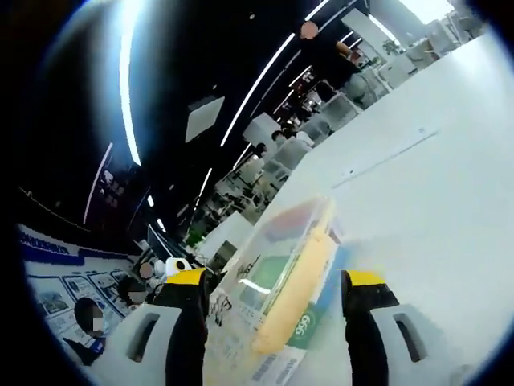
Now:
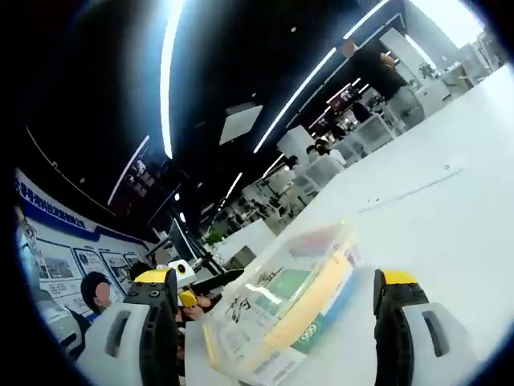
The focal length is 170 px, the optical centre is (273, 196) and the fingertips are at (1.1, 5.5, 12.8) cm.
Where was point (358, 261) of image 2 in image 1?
[342, 236]
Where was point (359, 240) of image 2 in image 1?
[338, 212]
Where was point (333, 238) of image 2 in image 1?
[310, 214]
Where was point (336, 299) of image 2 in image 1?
[326, 282]
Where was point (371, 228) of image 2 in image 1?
[349, 201]
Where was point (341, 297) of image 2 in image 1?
[331, 279]
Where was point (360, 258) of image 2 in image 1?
[344, 232]
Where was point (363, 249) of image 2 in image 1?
[344, 223]
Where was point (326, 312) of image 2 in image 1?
[317, 299]
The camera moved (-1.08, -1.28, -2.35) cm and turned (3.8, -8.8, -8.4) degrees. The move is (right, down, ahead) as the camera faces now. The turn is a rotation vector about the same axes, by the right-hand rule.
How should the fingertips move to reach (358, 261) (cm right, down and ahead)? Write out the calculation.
Same point in image 1: (342, 236)
Lens distortion: too large to triangulate
Estimated depth: about 24.8 cm
Right of the camera: about 14.4 cm
Down from the camera: about 11.1 cm
Offset = (right, down, depth) - fingertips = (14.4, 11.1, 24.8) - (1.1, 5.5, 12.8) = (13.3, 5.6, 12.0) cm
Would the fingertips close on that exact spot? no
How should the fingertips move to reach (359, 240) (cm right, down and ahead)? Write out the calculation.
Same point in image 1: (338, 212)
Lens distortion: too large to triangulate
Estimated depth: about 30.1 cm
Right of the camera: about 17.0 cm
Down from the camera: about 8.9 cm
Offset = (right, down, depth) - fingertips = (17.0, 8.9, 30.1) - (1.1, 5.5, 12.8) = (15.9, 3.4, 17.3) cm
Would the fingertips close on that exact spot? no
